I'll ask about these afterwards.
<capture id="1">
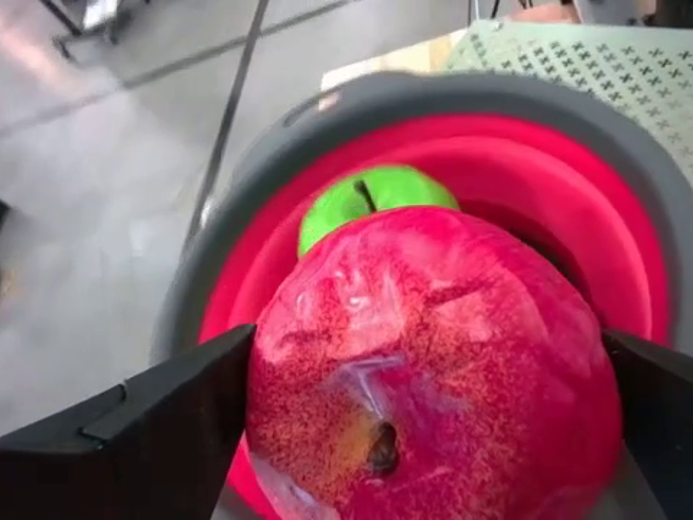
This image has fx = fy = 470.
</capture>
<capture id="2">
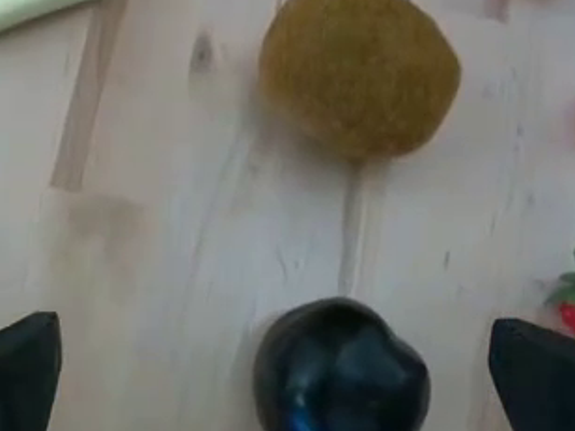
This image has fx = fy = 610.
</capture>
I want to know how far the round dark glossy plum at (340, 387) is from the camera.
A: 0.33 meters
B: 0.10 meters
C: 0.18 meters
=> C: 0.18 meters
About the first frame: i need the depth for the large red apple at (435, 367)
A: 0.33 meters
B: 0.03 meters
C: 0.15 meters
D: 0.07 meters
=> D: 0.07 meters
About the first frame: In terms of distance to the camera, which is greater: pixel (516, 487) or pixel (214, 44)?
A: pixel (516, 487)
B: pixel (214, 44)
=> B: pixel (214, 44)
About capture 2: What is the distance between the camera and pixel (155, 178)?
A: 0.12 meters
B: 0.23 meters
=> B: 0.23 meters
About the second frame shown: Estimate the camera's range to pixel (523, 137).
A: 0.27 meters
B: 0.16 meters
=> A: 0.27 meters
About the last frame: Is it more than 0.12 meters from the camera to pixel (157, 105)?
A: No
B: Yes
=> B: Yes
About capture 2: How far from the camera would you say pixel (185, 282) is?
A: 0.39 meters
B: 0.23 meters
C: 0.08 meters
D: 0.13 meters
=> B: 0.23 meters
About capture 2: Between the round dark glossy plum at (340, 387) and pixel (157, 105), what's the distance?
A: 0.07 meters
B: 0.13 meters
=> B: 0.13 meters
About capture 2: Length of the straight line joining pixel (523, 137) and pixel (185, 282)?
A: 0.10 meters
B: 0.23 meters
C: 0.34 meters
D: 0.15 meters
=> D: 0.15 meters
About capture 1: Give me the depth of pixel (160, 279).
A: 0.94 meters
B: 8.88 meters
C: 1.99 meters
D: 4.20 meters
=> C: 1.99 meters
